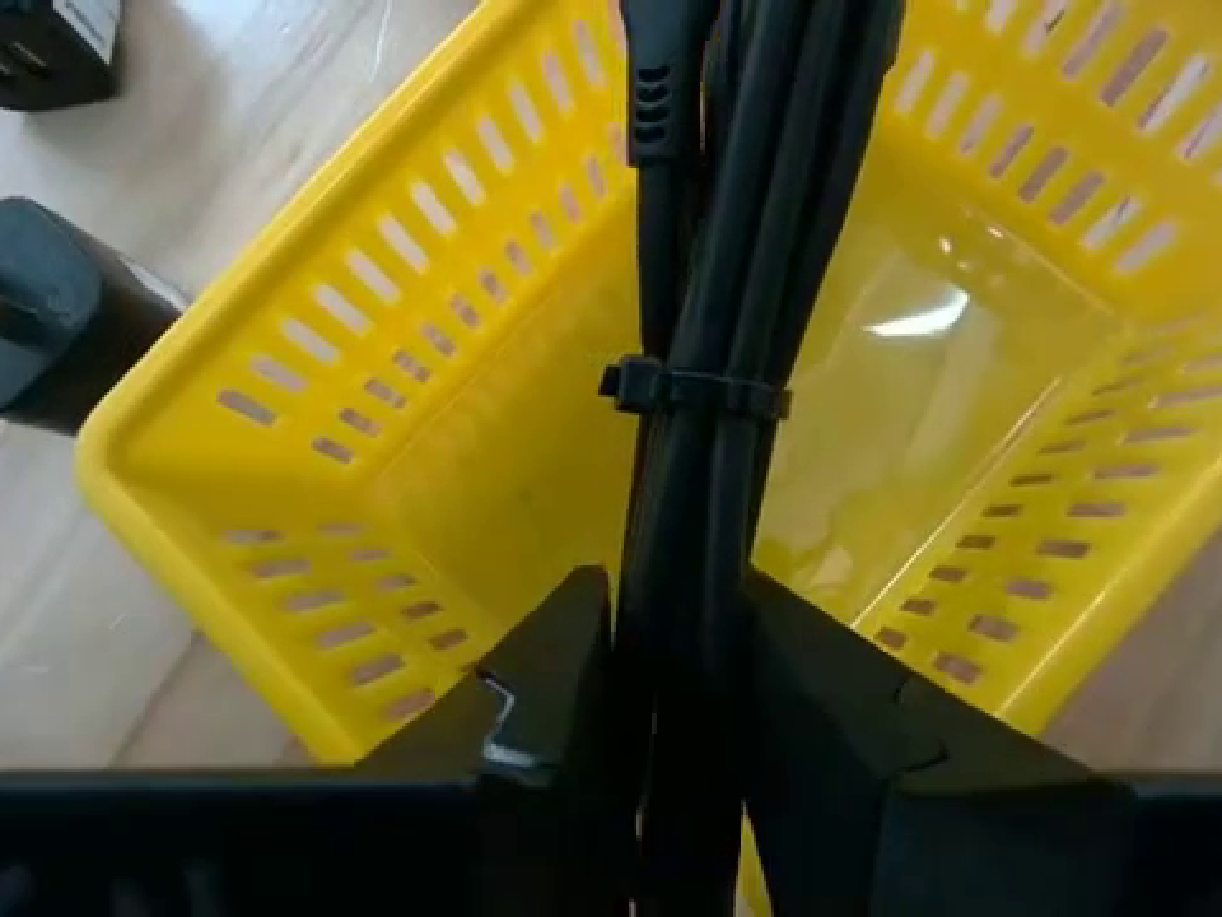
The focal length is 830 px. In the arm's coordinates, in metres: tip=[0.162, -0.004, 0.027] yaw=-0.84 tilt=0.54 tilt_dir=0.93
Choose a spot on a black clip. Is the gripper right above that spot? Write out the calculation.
Black clip: at (645, 385)
Spot straight below the gripper: (679, 609)
Gap right in the image: about -0.002 m
Gap up in the image: about 0.023 m
Image right, in the arm's axes = (cos(yaw), sin(yaw)) = (cos(-0.84), sin(-0.84)) = (0.667, -0.745)
Image up, in the arm's axes = (-sin(yaw), cos(yaw)) = (0.745, 0.667)
Move = gap right * image right + gap up * image up = -0.002 * (0.667, -0.745) + 0.023 * (0.745, 0.667) = (0.016, 0.017) m
Target = tip + move = (0.162, -0.004) + (0.016, 0.017) = (0.178, 0.013) m
Distance to move = sqrt(0.016^2 + 0.017^2) = 0.023 m
Lined up (within 0.02 m)? 0.023 >= 0.02, so no
